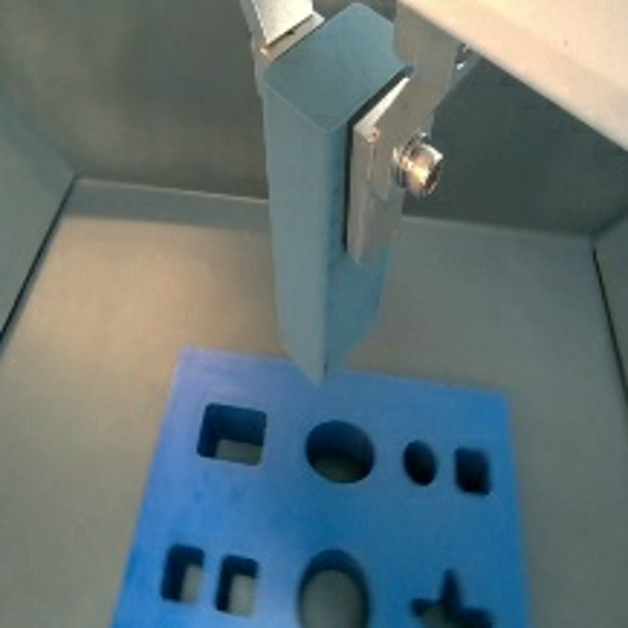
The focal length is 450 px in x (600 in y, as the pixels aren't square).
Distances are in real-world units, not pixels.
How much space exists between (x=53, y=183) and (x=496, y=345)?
43.6cm

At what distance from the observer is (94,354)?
37.7 centimetres

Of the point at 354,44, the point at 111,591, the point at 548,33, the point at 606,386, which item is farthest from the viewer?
the point at 606,386

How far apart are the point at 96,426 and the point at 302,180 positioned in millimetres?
294

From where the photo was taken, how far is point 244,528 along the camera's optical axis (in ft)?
0.896

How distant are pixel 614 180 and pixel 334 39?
376 millimetres

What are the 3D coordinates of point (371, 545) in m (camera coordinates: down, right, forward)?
(0.103, 0.034, 0.270)

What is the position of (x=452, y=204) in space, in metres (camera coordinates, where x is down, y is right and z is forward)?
(-0.079, 0.132, 0.428)

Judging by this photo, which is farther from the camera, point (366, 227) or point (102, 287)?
point (102, 287)

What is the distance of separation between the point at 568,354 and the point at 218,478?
294 mm

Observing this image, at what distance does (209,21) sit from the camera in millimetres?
369

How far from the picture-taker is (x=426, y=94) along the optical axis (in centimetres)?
10.3

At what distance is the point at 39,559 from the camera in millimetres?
310

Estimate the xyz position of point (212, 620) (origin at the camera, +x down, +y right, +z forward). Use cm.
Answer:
(12.8, -5.6, 25.2)

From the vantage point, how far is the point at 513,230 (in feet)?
1.426

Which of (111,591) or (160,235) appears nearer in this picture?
(111,591)

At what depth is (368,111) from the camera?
0.377ft

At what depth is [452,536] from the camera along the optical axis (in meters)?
0.272

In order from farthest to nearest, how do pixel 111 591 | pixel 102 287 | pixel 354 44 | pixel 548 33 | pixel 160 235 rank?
pixel 160 235
pixel 102 287
pixel 111 591
pixel 354 44
pixel 548 33

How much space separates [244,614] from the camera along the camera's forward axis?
11.53 inches

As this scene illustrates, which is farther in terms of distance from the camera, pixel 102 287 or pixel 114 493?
pixel 102 287

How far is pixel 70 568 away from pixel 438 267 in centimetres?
34.2

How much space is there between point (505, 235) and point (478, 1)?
39.6 cm
